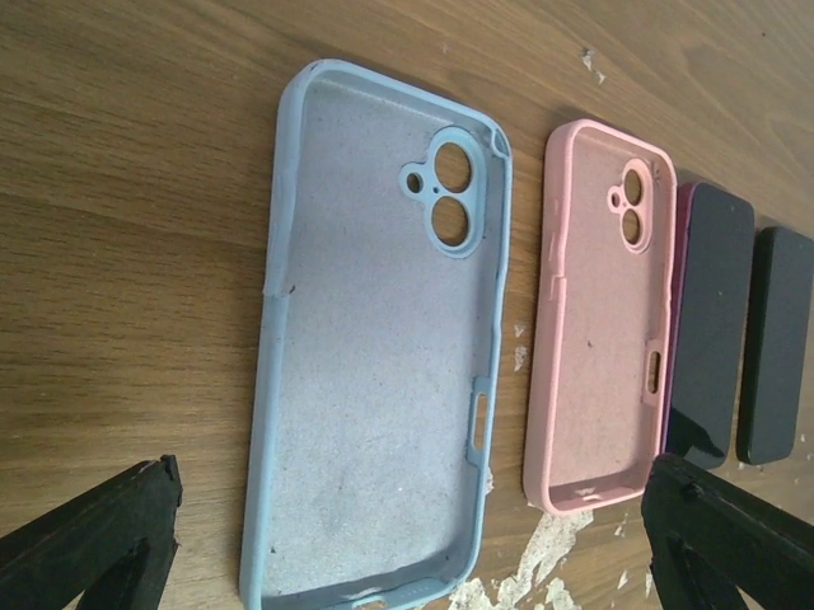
Input: What's the forward offset of the pink silicone phone case at x=611, y=319 from the fingertips along the tool axis (centimetres)? Return JSON.
Output: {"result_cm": 11.7}
Input: How far does the light blue silicone phone case at x=375, y=357 sit from the gripper fingertips (centimetres)? Return JSON.
Output: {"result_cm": 5.5}
Input: In the left-right direction, how far is the pink silicone phone case at x=611, y=319 from the fingers (centimetres)? Return JSON. Count right as positive.
Output: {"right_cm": 8.6}
